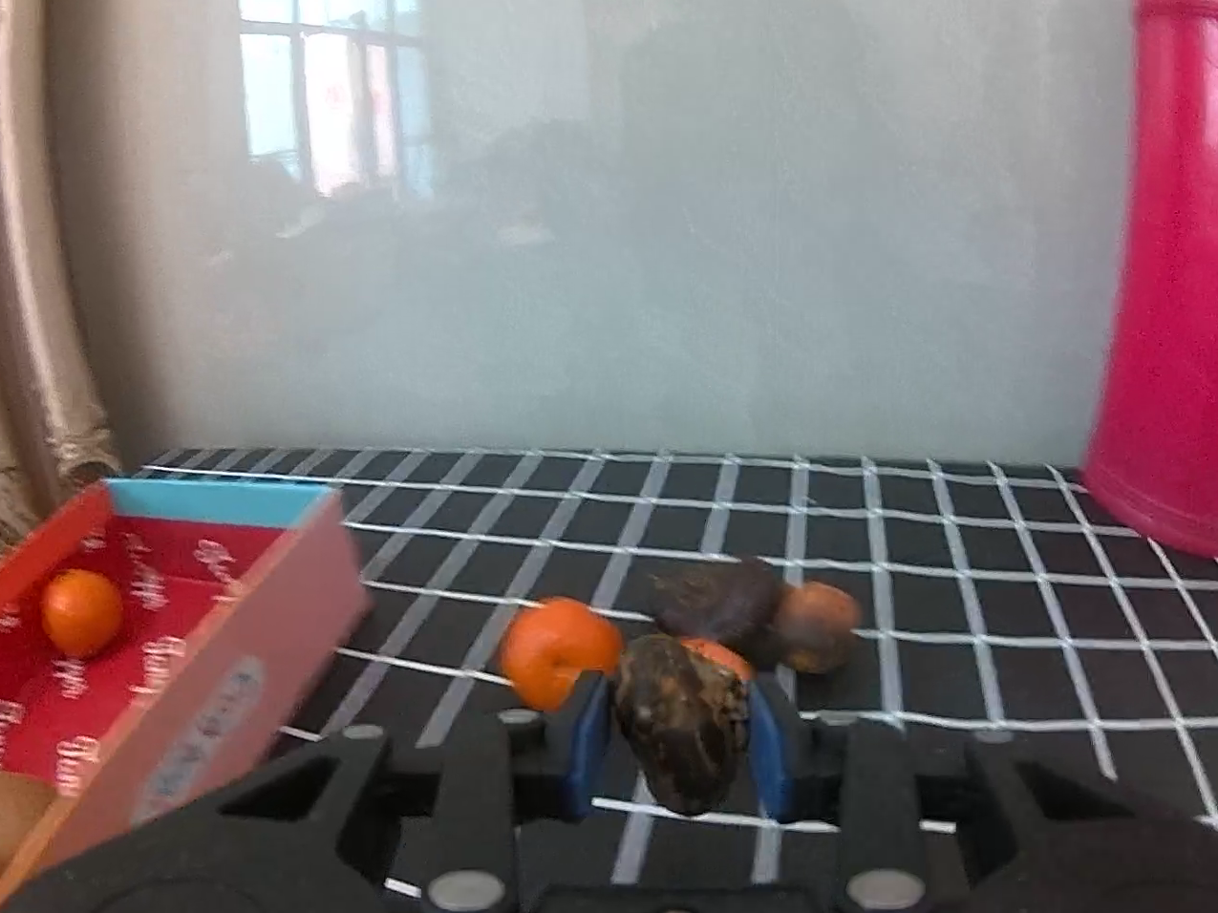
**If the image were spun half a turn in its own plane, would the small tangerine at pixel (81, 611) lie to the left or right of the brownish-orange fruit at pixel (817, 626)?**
Right.

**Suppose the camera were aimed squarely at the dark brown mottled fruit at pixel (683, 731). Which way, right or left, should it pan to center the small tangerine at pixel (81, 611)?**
Left.

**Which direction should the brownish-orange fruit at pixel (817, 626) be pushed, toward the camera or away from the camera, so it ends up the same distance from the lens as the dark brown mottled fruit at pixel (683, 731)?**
Toward the camera.

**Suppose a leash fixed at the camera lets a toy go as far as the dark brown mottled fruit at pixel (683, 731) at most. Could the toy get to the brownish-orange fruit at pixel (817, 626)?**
No.

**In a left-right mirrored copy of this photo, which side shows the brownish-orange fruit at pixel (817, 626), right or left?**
Left.

